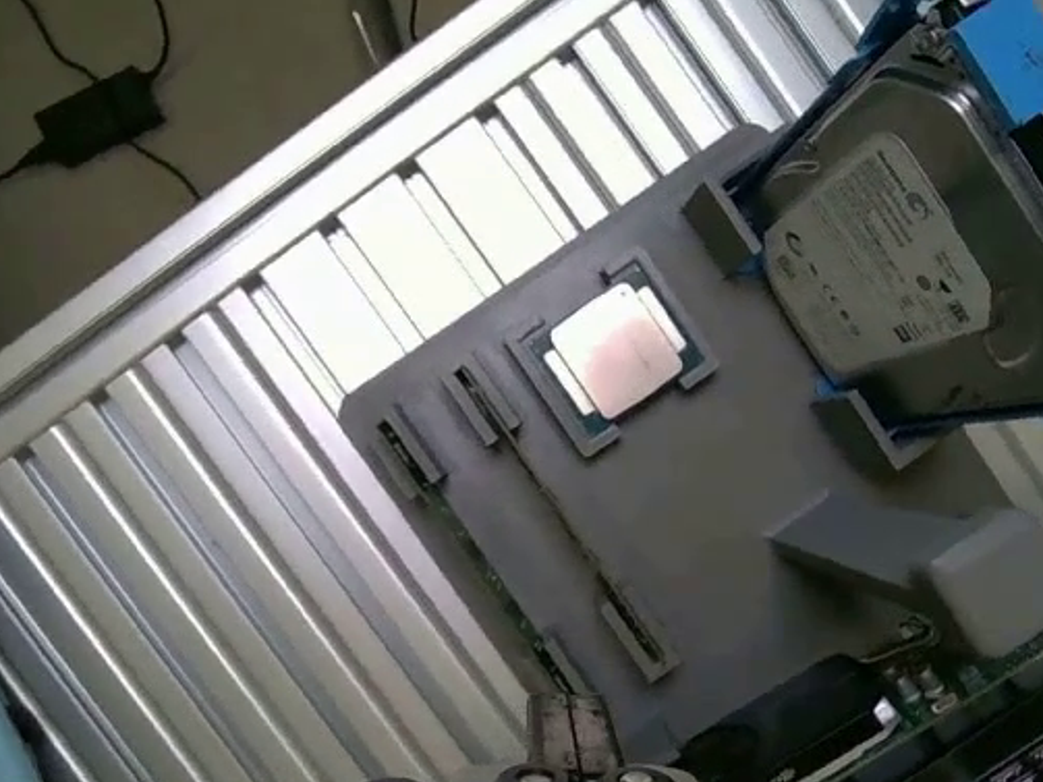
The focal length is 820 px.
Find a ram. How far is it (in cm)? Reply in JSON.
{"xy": [492, 583], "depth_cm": 33.4}
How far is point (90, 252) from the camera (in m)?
1.150
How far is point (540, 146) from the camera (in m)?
0.333
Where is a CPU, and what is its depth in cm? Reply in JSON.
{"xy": [616, 357], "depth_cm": 31.4}
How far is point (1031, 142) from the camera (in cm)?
17.8
